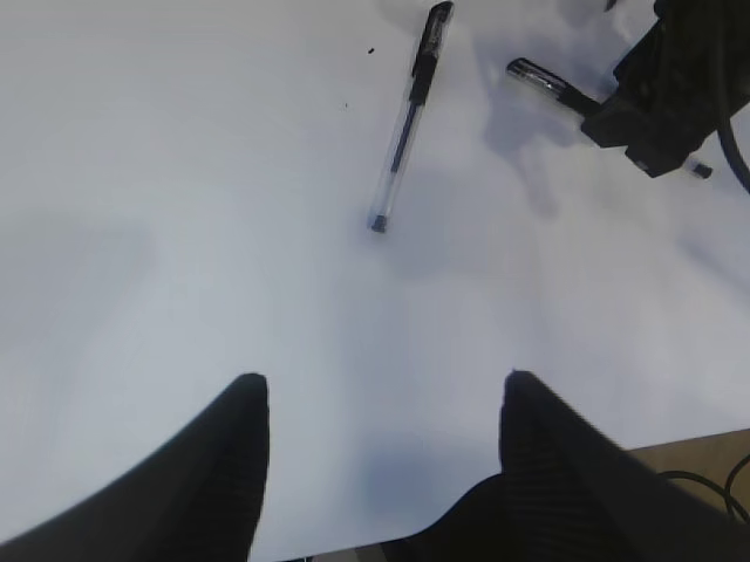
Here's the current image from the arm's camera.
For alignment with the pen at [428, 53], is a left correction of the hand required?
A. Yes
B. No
B
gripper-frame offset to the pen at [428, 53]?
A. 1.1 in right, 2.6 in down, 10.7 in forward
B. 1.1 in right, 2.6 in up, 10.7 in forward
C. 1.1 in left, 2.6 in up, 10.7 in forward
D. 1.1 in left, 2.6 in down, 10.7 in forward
B
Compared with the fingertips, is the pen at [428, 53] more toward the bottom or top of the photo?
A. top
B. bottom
A
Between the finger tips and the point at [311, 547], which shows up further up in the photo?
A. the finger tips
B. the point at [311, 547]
A
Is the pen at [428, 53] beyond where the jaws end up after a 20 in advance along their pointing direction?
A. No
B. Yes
A
